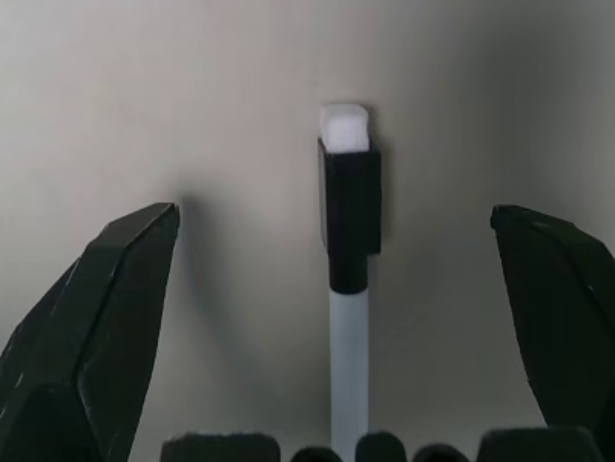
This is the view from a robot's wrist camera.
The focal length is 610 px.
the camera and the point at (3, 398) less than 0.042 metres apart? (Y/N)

N

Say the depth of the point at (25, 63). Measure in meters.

0.113 metres

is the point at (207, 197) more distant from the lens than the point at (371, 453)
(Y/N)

Y

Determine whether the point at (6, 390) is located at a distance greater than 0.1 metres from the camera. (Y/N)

N

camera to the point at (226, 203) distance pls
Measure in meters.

0.131 metres

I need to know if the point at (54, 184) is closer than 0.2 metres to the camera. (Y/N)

Y

